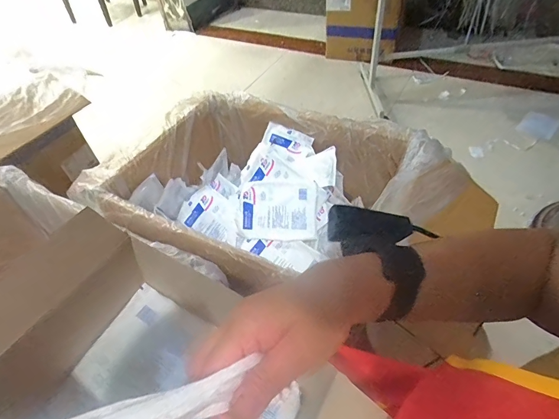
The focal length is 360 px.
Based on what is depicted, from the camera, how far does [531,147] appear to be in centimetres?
156.6

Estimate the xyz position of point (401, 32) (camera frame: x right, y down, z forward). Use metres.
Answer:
(0.660, -0.957, 1.946)

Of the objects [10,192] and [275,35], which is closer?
[10,192]

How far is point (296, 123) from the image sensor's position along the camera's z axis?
0.893 meters

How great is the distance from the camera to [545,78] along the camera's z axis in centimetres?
202.1

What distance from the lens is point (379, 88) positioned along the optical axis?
2.095 meters

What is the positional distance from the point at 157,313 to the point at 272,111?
593 millimetres

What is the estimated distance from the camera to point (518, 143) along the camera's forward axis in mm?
1613

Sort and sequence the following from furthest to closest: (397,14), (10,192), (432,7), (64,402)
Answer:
(432,7) > (397,14) > (10,192) > (64,402)

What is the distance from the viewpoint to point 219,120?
992 mm

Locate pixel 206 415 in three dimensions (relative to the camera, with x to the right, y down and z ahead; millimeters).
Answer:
(-41, 115, 202)

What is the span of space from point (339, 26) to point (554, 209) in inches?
58.82

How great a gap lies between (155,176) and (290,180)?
0.324 m

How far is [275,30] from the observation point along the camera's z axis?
2.606 m

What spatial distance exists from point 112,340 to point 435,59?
2316mm

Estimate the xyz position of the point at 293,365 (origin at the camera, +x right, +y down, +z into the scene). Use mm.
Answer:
(9, 96, 222)

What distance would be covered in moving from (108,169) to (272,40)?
2.245 metres

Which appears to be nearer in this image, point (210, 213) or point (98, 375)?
point (98, 375)

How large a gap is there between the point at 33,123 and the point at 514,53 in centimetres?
264.5

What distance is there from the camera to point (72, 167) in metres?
1.319

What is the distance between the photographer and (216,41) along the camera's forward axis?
2611 millimetres

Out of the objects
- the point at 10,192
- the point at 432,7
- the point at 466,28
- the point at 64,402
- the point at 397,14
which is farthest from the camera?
the point at 466,28
